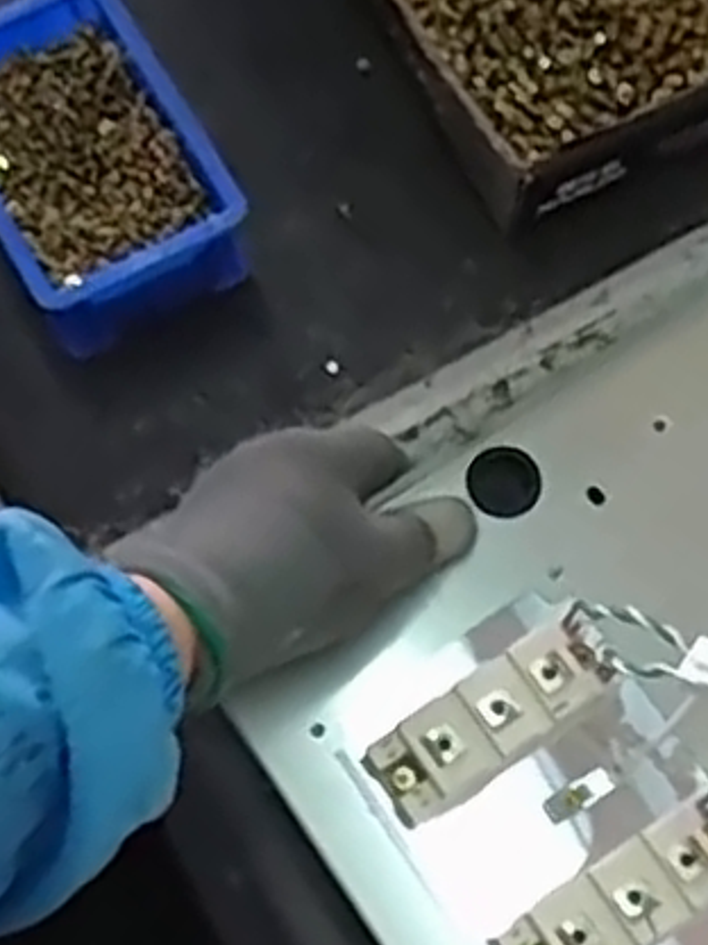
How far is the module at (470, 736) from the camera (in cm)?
48.3
